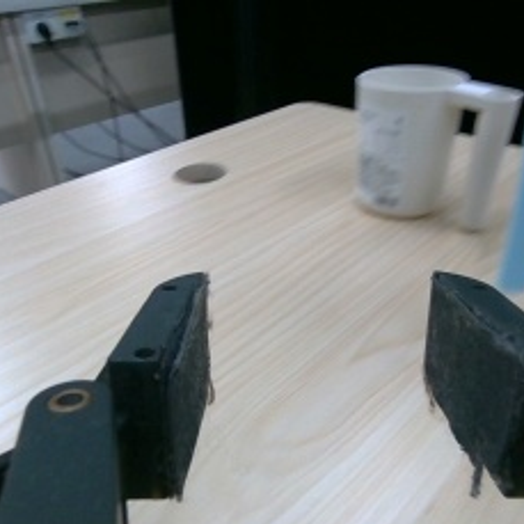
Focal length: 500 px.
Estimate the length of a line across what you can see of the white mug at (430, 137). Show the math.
True size ~ 11.3 cm
Endpoints: (416, 215), (443, 67)
Size in pixels = sqrt((443 - 416)**2 + (215 - 67)**2) = 150 px
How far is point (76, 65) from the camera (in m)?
1.484
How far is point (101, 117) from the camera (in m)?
1.607
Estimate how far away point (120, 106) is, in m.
1.612
